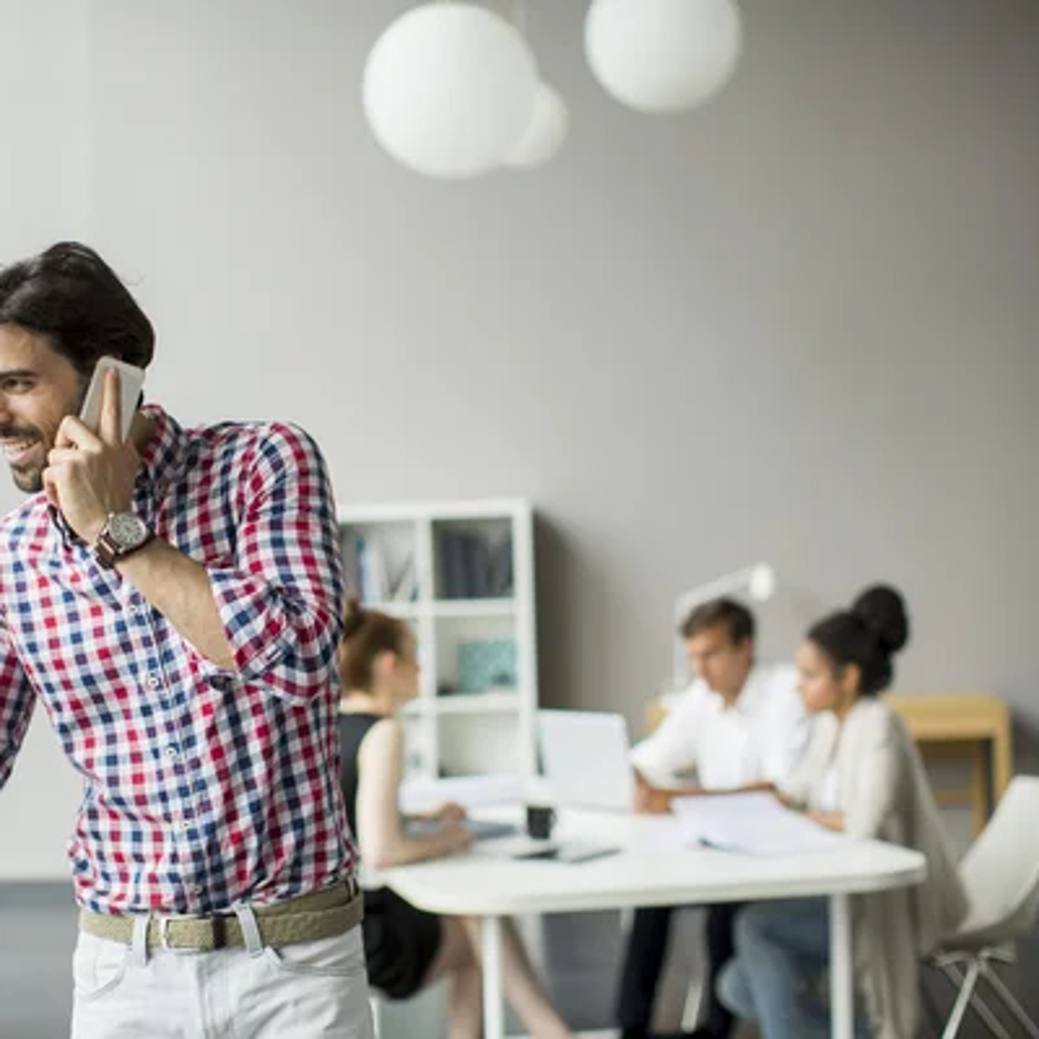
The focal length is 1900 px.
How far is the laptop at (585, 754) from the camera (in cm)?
514.5
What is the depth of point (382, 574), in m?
7.93
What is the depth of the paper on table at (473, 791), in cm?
506.6
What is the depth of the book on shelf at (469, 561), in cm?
790.2
